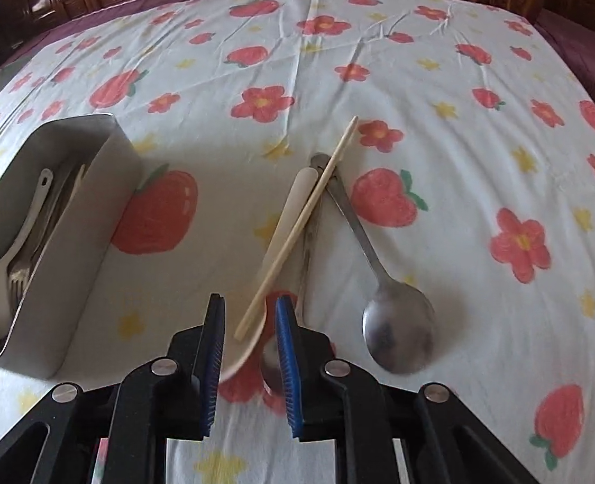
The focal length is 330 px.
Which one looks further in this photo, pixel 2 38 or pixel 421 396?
pixel 2 38

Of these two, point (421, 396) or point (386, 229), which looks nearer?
point (421, 396)

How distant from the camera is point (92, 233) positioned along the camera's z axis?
194 millimetres

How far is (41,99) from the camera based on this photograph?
361 millimetres

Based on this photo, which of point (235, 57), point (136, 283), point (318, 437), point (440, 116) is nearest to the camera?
point (318, 437)

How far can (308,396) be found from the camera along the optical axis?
0.078 meters

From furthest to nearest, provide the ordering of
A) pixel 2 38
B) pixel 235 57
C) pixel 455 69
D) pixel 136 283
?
pixel 2 38 > pixel 235 57 > pixel 455 69 > pixel 136 283

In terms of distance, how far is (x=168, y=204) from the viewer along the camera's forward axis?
228mm

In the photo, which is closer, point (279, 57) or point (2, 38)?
point (279, 57)

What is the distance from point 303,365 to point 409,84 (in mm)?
286

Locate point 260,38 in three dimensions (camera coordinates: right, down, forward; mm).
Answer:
(-38, -249, 344)

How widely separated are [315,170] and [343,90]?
10.6 cm

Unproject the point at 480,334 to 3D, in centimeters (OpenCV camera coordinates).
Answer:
(11.0, 5.5, 16.6)

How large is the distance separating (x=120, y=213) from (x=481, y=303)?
26.0cm

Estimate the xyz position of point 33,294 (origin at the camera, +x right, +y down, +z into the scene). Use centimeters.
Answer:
(-15.2, 3.3, 14.2)

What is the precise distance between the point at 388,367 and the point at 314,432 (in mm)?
104

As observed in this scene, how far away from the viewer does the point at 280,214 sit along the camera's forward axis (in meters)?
0.215

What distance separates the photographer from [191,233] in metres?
0.214

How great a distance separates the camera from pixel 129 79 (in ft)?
1.094

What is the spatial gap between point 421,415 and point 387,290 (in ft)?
0.348

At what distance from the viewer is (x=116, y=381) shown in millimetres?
165

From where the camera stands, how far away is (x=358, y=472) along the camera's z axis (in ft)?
0.171

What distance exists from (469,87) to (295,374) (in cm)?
32.3
